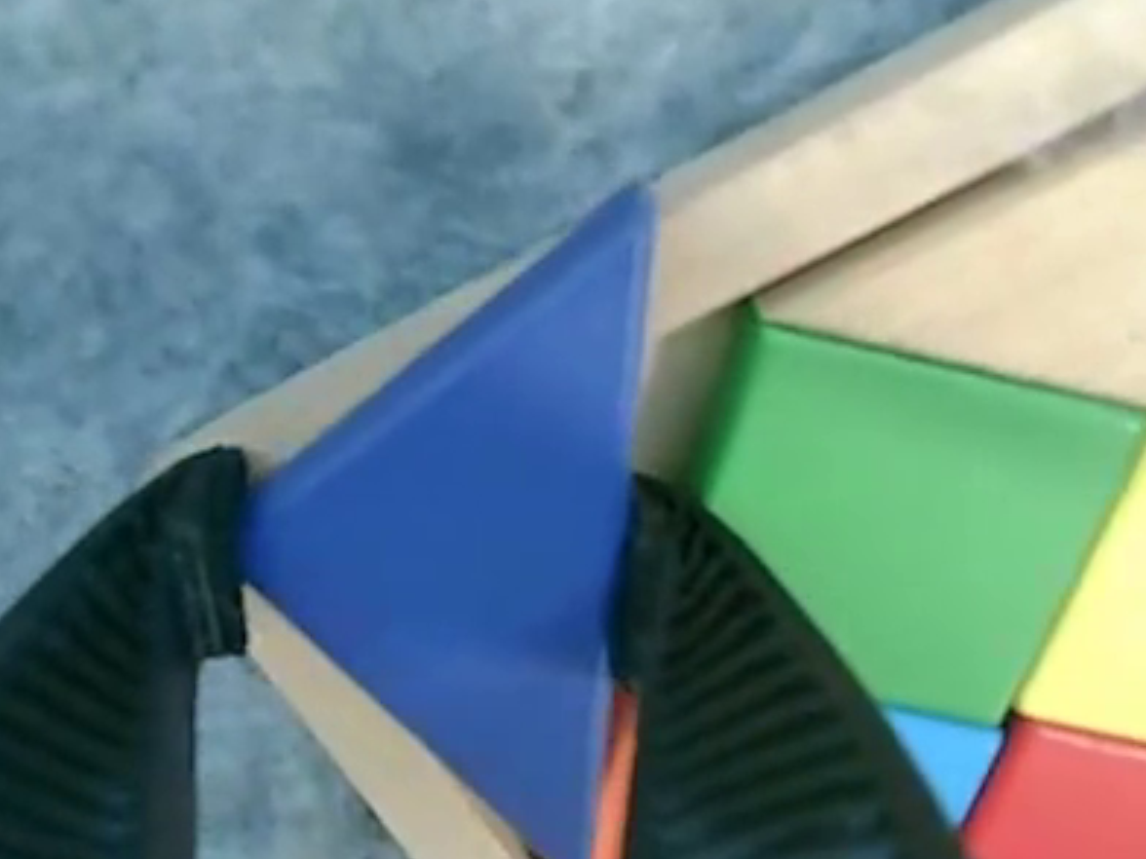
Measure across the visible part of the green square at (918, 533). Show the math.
Physical size ≈ 3.4 cm
Edge pixels: (704, 482), (1076, 571)
Size in pixels = √((1076 - 704)² + (571 - 482)²) = 382 px
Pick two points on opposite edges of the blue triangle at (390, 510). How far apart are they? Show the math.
Physical size ≈ 3.1 cm
Edge pixels: (253, 497), (622, 534)
Size in pixels = √((622 - 253)² + (534 - 497)²) = 371 px
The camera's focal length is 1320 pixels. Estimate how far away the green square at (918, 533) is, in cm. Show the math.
Depth = focal length × physical size / size in pixels = 1320 × 3.4 / 382 = 11.7 cm
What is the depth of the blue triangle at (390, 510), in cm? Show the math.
Depth = focal length × physical size / size in pixels = 1320 × 3.1 / 371 = 11.0 cm
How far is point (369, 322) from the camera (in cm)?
12.4
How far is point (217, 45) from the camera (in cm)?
11.4
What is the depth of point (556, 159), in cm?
11.7
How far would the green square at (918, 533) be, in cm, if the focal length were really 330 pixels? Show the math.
Depth = focal length × physical size / size in pixels = 330 × 3.4 / 382 = 2.9 cm
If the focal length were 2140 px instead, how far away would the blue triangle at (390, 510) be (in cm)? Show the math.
Depth = focal length × physical size / size in pixels = 2140 × 3.1 / 371 = 17.9 cm
